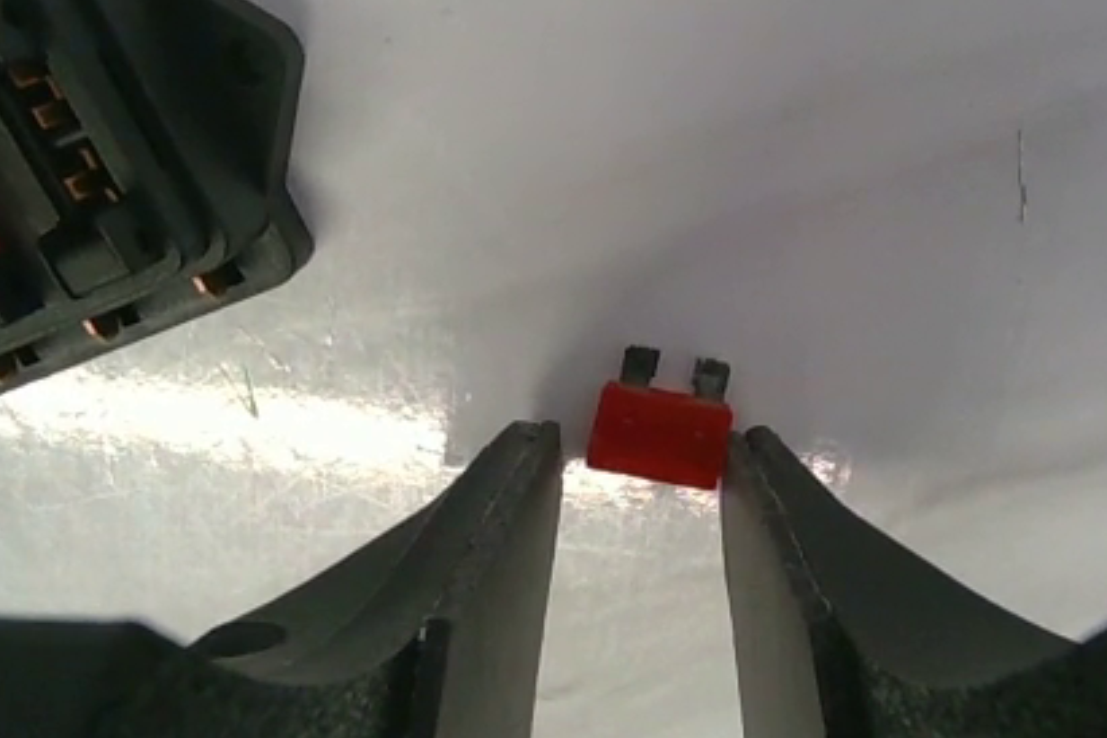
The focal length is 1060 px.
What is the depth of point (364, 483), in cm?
15.3
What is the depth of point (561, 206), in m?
0.139
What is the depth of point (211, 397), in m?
0.147
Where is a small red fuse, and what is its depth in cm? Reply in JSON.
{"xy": [661, 434], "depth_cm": 14.4}
